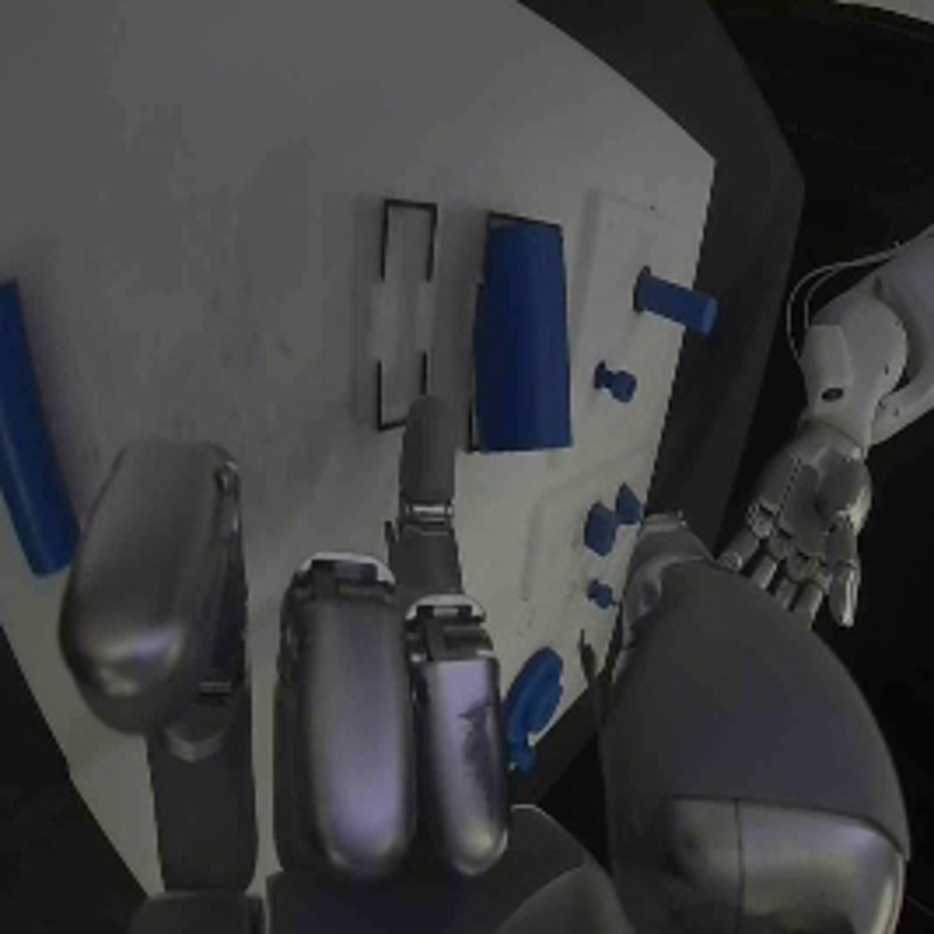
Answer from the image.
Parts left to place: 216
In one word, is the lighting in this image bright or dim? Dim
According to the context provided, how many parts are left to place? There are 216 parts left to place.
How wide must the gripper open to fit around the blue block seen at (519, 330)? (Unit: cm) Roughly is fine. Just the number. 3
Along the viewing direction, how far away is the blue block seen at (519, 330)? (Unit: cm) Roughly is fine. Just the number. 14
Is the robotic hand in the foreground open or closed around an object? The robotic hand is open and is not holding an object.
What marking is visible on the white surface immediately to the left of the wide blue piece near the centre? A broken black rectangular outline
